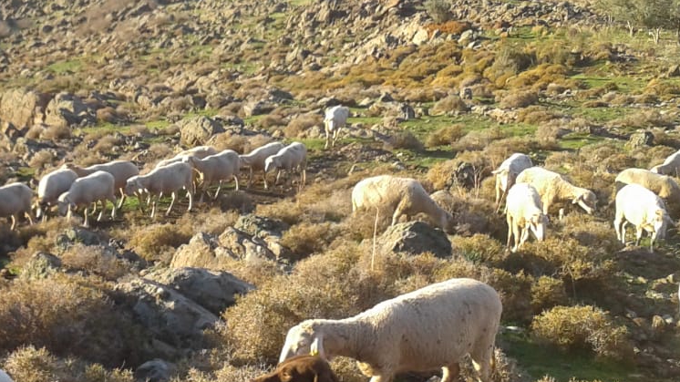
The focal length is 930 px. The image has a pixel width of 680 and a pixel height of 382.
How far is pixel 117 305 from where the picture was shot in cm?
1071

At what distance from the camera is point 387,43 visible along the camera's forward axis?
4350 cm

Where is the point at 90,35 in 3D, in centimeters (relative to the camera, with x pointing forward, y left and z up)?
(5590, 1536, 966)

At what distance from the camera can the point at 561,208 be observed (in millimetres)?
16803

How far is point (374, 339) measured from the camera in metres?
8.51

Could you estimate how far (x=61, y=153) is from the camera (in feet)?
87.3

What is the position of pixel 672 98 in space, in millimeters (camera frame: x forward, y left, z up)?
(28755, -9439, 2691)

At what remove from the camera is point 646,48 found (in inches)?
1492

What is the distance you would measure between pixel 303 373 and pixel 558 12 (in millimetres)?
40680

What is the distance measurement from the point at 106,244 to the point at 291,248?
3432mm

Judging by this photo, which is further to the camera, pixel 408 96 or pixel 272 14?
pixel 272 14

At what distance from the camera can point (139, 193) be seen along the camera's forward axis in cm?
1990

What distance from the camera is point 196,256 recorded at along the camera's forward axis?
46.4 feet

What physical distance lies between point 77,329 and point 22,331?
615 millimetres

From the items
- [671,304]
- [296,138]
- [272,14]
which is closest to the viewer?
[671,304]

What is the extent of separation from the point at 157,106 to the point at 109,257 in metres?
21.5

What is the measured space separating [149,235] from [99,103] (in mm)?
20148

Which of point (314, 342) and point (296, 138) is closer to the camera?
point (314, 342)

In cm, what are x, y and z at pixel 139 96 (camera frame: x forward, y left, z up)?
(3716, 816, 386)

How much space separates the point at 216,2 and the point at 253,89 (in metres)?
24.3

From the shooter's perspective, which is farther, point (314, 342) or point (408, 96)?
point (408, 96)

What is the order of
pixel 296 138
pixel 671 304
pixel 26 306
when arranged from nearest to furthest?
pixel 26 306 → pixel 671 304 → pixel 296 138

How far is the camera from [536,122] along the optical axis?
26.6 meters
